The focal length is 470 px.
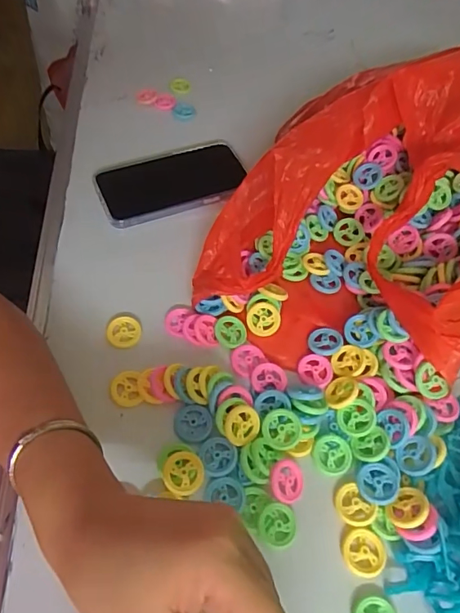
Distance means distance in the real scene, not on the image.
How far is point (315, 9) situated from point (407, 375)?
77.3 centimetres

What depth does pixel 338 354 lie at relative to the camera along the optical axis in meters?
0.41

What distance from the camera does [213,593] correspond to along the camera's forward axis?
0.20 metres

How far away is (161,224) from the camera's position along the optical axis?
483mm

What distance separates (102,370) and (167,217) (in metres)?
0.17

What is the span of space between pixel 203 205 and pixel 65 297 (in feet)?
0.56

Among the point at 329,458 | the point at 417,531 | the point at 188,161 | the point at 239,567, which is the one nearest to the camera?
the point at 239,567

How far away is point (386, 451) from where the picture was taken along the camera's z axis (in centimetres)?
35.9

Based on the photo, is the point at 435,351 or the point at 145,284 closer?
the point at 435,351

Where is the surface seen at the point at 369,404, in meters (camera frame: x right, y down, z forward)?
(0.109, 0.077, 0.375)

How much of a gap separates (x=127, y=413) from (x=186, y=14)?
853 mm

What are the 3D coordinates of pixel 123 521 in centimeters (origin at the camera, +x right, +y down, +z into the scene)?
(-5.1, 10.3, 22.6)

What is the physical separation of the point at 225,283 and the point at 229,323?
0.117ft

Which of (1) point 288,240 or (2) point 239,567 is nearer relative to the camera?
(2) point 239,567

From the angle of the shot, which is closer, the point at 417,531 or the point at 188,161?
the point at 417,531

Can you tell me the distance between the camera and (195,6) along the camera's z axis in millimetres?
880

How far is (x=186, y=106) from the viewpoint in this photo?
610 mm

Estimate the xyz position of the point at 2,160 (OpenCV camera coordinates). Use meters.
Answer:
(-0.629, -0.402, 1.270)

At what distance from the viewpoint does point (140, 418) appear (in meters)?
0.37

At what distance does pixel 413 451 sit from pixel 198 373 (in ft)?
0.56

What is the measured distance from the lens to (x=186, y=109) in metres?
0.61

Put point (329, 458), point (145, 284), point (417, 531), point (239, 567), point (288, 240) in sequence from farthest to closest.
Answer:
1. point (145, 284)
2. point (288, 240)
3. point (329, 458)
4. point (417, 531)
5. point (239, 567)

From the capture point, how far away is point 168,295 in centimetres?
47.4
